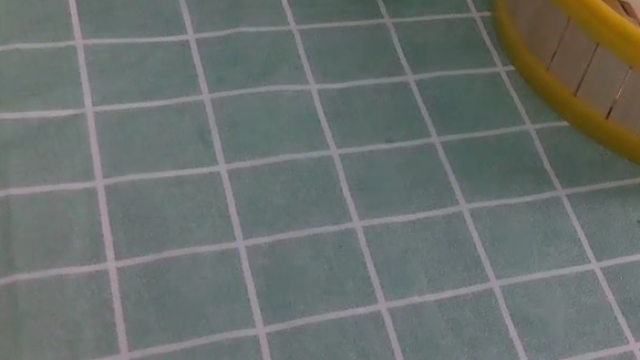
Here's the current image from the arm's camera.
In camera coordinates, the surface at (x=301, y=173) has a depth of 448 millimetres.
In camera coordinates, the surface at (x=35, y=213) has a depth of 419 millimetres.
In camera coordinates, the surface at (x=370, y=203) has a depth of 442 millimetres.
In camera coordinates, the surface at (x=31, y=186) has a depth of 428 millimetres.
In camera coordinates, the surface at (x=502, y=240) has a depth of 437 millimetres.
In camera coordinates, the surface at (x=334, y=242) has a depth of 427 millimetres.
